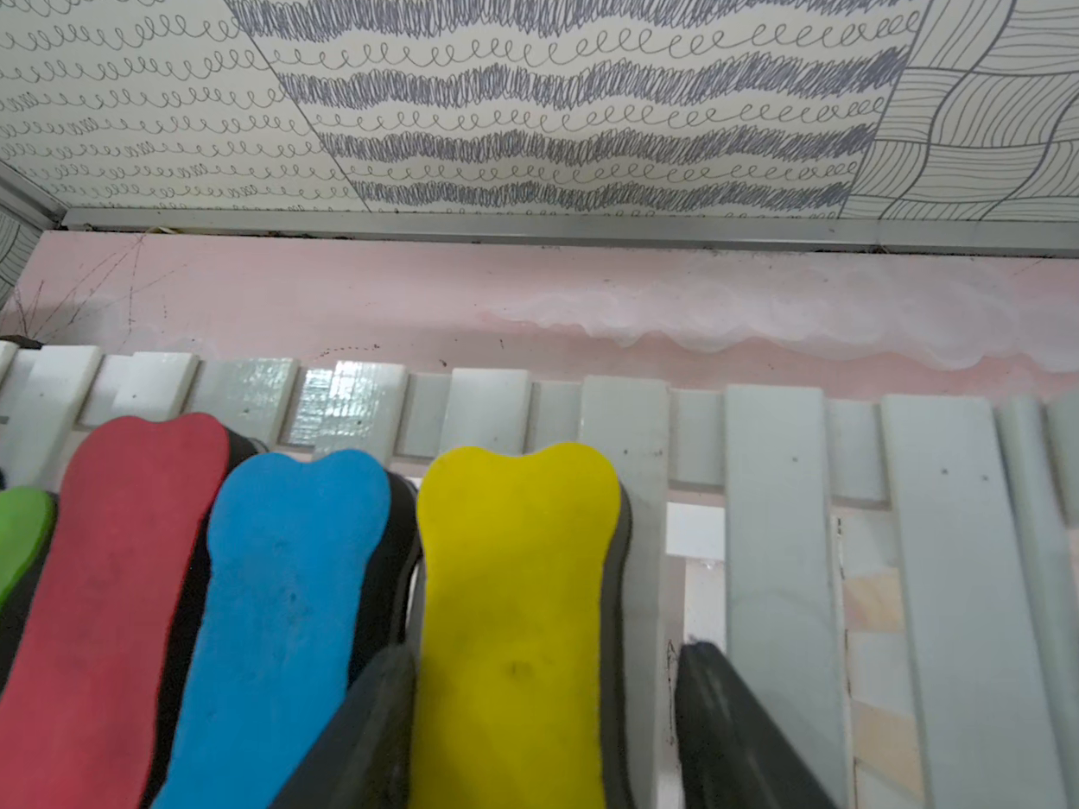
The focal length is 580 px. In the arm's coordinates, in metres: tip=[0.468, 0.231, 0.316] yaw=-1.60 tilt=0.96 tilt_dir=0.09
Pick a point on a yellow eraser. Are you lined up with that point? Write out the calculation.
Yellow eraser: at (517, 603)
Spot straight below the gripper: (543, 676)
Error right in the picture ≈ -0.003 m
Error up in the picture ≈ 0.010 m
Picture right, in the arm's axes = (cos(yaw), sin(yaw)) = (cos(-1.60), sin(-1.60)) = (-0.029, -1.000)
Picture up, in the arm's axes = (-sin(yaw), cos(yaw)) = (1.000, -0.029)
Move = error right × picture right + error up × picture up = -0.003 × (-0.029, -1.000) + 0.010 × (1.000, -0.029) = (0.010, 0.003) m
Target = tip + move = (0.468, 0.231) + (0.010, 0.003) = (0.478, 0.234) m
Distance to move = √(0.010² + 0.003²) = 0.010 m
Lined up (within 0.02 m)? 0.010 < 0.02, so yes
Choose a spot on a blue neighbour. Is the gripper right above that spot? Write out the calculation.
Blue neighbour: at (276, 627)
Spot straight below the gripper: (543, 676)
Error right in the picture ≈ -0.047 m
Error up in the picture ≈ 0.007 m
Picture right, in the arm's axes = (cos(yaw), sin(yaw)) = (cos(-1.60), sin(-1.60)) = (-0.029, -1.000)
Picture up, in the arm's axes = (-sin(yaw), cos(yaw)) = (1.000, -0.029)
Move = error right × picture right + error up × picture up = -0.047 × (-0.029, -1.000) + 0.007 × (1.000, -0.029) = (0.008, 0.047) m
Target = tip + move = (0.468, 0.231) + (0.008, 0.047) = (0.476, 0.278) m
Distance to move = √(0.008² + 0.047²) = 0.048 m
Lined up (within 0.02 m)? 0.048 ≥ 0.02, so no
